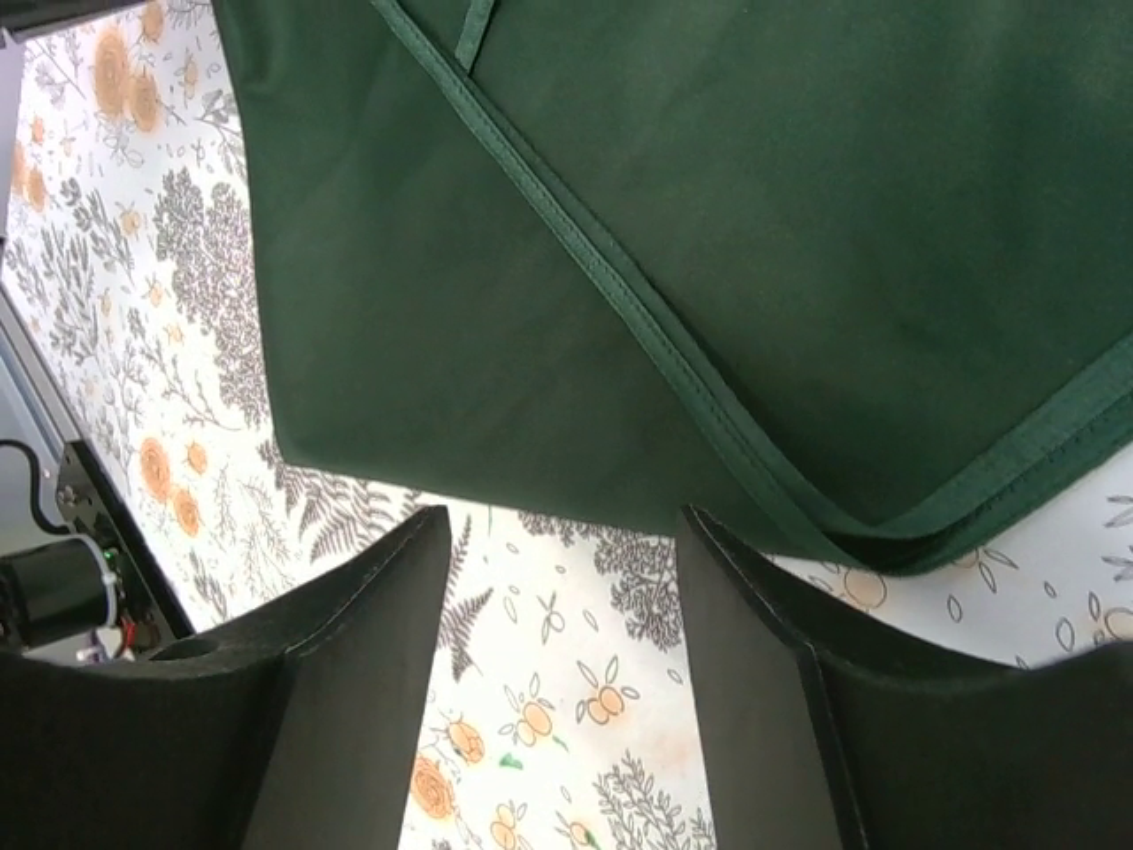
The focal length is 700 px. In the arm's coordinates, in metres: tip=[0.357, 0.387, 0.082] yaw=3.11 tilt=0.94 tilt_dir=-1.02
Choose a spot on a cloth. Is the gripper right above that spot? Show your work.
Cloth: at (128, 275)
Going straight down, the gripper lands at: (691, 477)
Error right in the image ≈ -0.360 m
Error up in the image ≈ 0.075 m
Image right, in the arm's axes = (cos(yaw), sin(yaw)) = (cos(3.11), sin(3.11)) = (-1.000, 0.032)
Image up, in the arm's axes = (-sin(yaw), cos(yaw)) = (-0.032, -1.000)
Move = error right × image right + error up × image up = -0.360 × (-1.000, 0.032) + 0.075 × (-0.032, -1.000) = (0.358, -0.087) m
New position = tip + move = (0.357, 0.387) + (0.358, -0.087) = (0.715, 0.300) m
Length of the move = √(0.358² + (-0.087)²) = 0.368 m
Lined up (within 0.02 m)? 0.368 ≥ 0.02, so no
